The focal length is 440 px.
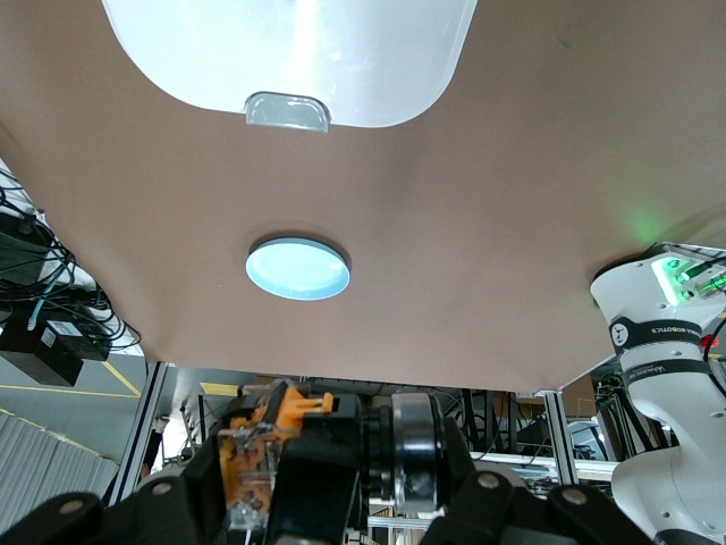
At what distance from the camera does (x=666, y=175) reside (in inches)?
23.41

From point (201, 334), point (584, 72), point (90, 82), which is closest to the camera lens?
point (584, 72)

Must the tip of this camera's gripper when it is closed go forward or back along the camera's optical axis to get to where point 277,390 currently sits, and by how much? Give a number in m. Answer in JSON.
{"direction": "back", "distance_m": 0.023}

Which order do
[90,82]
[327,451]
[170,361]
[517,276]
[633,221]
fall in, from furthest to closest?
1. [170,361]
2. [517,276]
3. [633,221]
4. [90,82]
5. [327,451]

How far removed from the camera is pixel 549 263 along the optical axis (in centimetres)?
78.5

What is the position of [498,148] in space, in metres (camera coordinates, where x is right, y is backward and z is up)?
(0.172, -0.567, 0.163)

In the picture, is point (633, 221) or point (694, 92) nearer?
point (694, 92)

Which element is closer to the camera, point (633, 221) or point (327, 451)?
point (327, 451)

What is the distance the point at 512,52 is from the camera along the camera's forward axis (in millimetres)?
458

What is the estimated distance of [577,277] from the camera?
2.682ft

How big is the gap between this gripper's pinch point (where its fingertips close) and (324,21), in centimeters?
25.8

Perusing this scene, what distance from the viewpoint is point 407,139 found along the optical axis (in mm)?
560

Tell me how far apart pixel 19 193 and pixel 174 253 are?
0.247 meters

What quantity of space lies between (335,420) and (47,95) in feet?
1.977

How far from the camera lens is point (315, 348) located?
114.1cm

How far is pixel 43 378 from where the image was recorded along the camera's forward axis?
1098 mm

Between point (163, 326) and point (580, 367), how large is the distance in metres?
1.092

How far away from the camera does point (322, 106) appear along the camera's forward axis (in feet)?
1.120

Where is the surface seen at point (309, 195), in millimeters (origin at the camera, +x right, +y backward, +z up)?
(-84, -657, 117)

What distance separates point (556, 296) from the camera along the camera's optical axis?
2.891 feet

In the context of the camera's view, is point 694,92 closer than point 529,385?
Yes

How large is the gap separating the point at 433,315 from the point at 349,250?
29.2 cm

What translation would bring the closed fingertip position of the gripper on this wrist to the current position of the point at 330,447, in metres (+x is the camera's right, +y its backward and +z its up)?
(0.001, 0.042, 0.011)

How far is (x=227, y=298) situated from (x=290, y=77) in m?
0.689

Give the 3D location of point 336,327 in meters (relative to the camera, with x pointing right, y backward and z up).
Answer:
(-0.069, -1.037, -0.125)

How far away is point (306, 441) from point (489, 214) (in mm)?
607

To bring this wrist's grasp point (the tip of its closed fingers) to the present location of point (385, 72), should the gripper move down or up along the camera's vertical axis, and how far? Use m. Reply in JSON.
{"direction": "up", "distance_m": 0.206}
